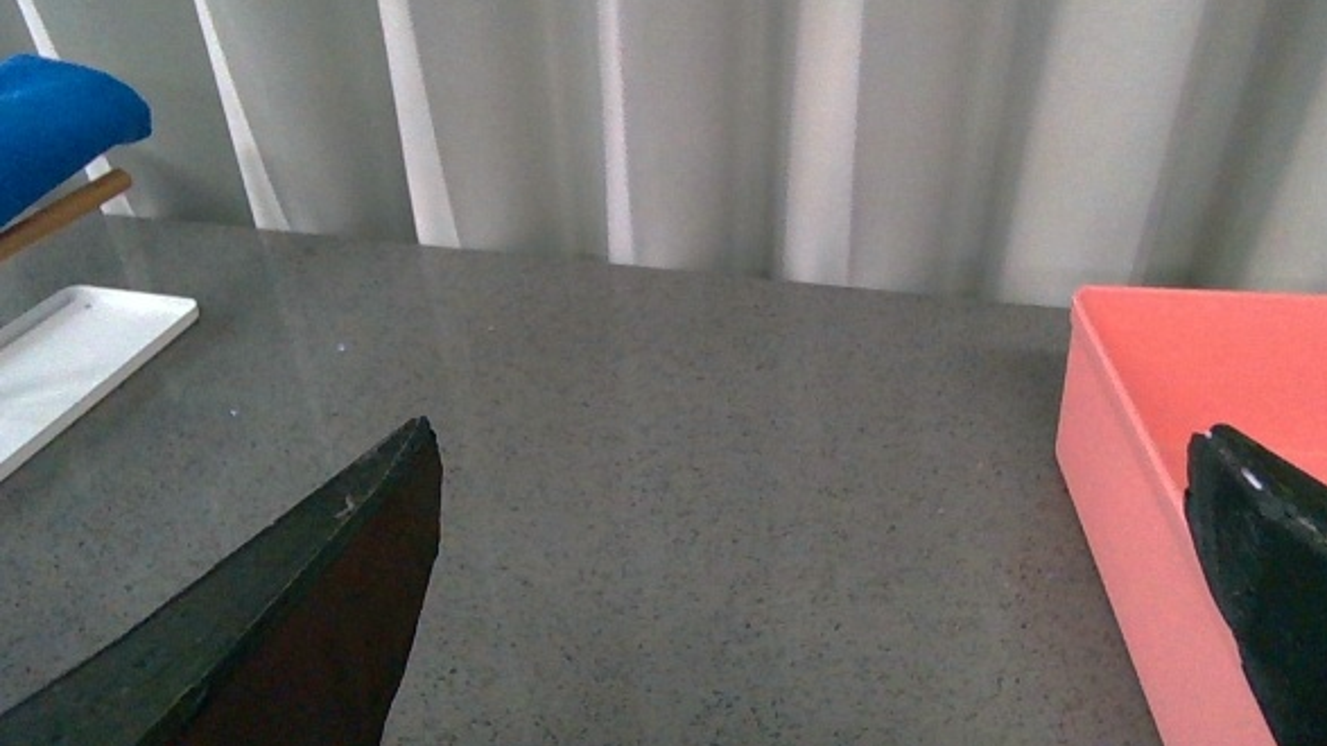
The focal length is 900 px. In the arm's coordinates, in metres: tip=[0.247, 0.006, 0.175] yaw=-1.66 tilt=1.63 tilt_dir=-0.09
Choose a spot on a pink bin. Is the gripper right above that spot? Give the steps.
Pink bin: at (1142, 473)
Going straight down, the gripper lands: below the image
Error right in the image ≈ 0.165 m
Error up in the image ≈ 0.217 m
Image right, in the arm's axes = (cos(yaw), sin(yaw)) = (cos(-1.66), sin(-1.66)) = (-0.089, -0.996)
Image up, in the arm's axes = (-sin(yaw), cos(yaw)) = (0.996, -0.089)
Move = error right · image right + error up · image up = 0.165 · (-0.089, -0.996) + 0.217 · (0.996, -0.089) = (0.201, -0.184) m
New position = tip + move = (0.247, 0.006) + (0.201, -0.184) = (0.448, -0.178) m
Distance to move = √(0.201² + (-0.184)²) = 0.273 m
Lined up (within 0.02 m)? 0.273 ≥ 0.02, so no
